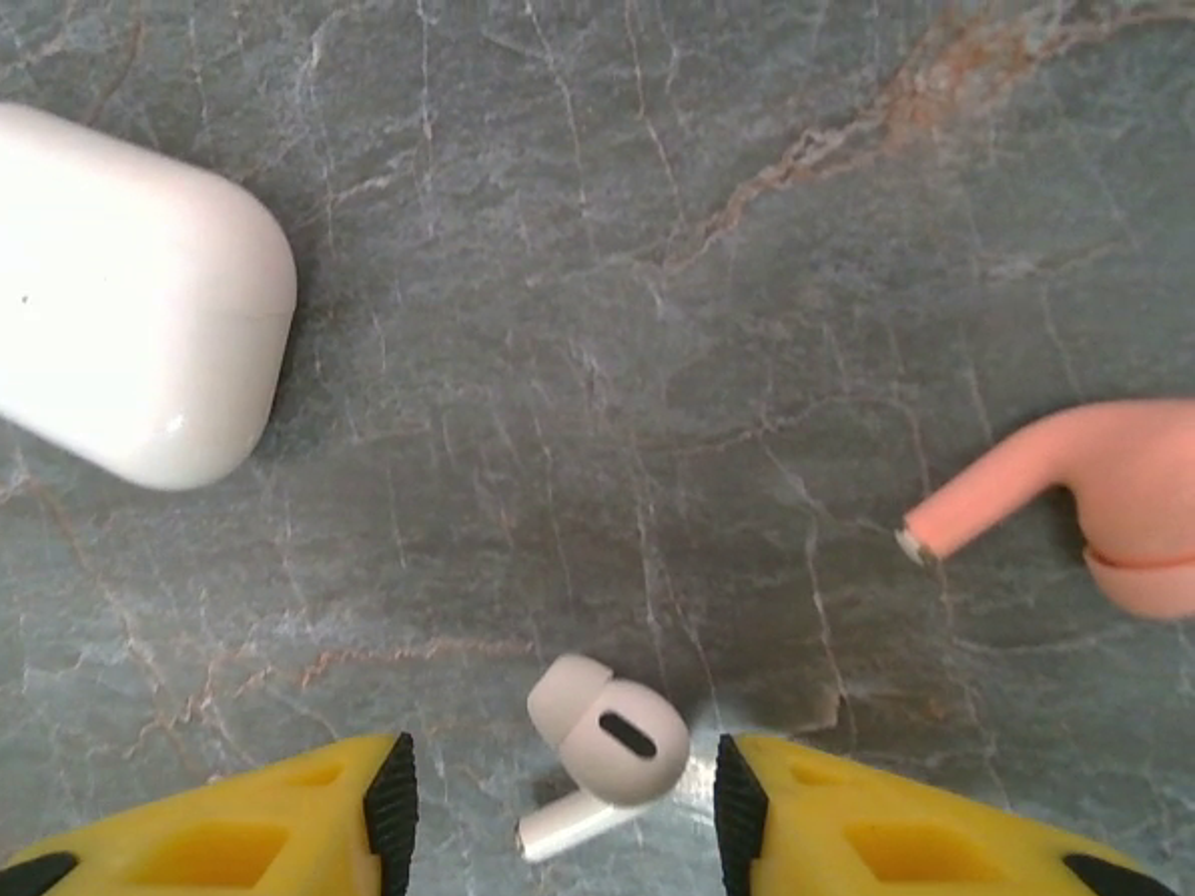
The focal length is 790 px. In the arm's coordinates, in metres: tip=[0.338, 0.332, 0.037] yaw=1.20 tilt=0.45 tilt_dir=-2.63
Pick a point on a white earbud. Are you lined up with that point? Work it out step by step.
White earbud: pixel (604, 752)
Going straight down, the gripper lands at: (580, 746)
Error right in the picture ≈ 0.003 m
Error up in the picture ≈ 0.000 m
Picture right, in the arm's axes = (cos(yaw), sin(yaw)) = (cos(1.20), sin(1.20)) = (0.362, 0.932)
Picture up, in the arm's axes = (-sin(yaw), cos(yaw)) = (-0.932, 0.362)
Move = error right * picture right + error up * picture up = 0.003 * (0.362, 0.932) + 0.000 * (-0.932, 0.362) = (0.001, 0.003) m
Goal = tip + move = (0.338, 0.332) + (0.001, 0.003) = (0.339, 0.335) m
Distance to move = sqrt(0.001^2 + 0.003^2) = 0.003 m
Lined up (within 0.02 m)? 0.003 < 0.02, so yes
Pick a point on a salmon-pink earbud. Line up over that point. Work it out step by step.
Salmon-pink earbud: pixel (1139, 482)
Going straight down, the gripper lands at: (580, 746)
Error right in the picture ≈ 0.056 m
Error up in the picture ≈ 0.037 m
Picture right, in the arm's axes = (cos(yaw), sin(yaw)) = (cos(1.20), sin(1.20)) = (0.362, 0.932)
Picture up, in the arm's axes = (-sin(yaw), cos(yaw)) = (-0.932, 0.362)
Move = error right * picture right + error up * picture up = 0.056 * (0.362, 0.932) + 0.037 * (-0.932, 0.362) = (-0.014, 0.066) m
Goal = tip + move = (0.338, 0.332) + (-0.014, 0.066) = (0.324, 0.398) m
Distance to move = sqrt((-0.014)^2 + 0.066^2) = 0.067 m
Lined up to begin with (within 0.02 m)? 0.067 >= 0.02, so no
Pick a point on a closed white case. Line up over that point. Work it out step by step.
Closed white case: pixel (93, 291)
Going straight down, the gripper lands at: (580, 746)
Error right in the picture ≈ -0.062 m
Error up in the picture ≈ 0.056 m
Picture right, in the arm's axes = (cos(yaw), sin(yaw)) = (cos(1.20), sin(1.20)) = (0.362, 0.932)
Picture up, in the arm's axes = (-sin(yaw), cos(yaw)) = (-0.932, 0.362)
Move = error right * picture right + error up * picture up = -0.062 * (0.362, 0.932) + 0.056 * (-0.932, 0.362) = (-0.075, -0.038) m
Goal = tip + move = (0.338, 0.332) + (-0.075, -0.038) = (0.263, 0.294) m
Distance to move = sqrt((-0.075)^2 + (-0.038)^2) = 0.084 m
Lined up to begin with (within 0.02 m)? 0.084 >= 0.02, so no
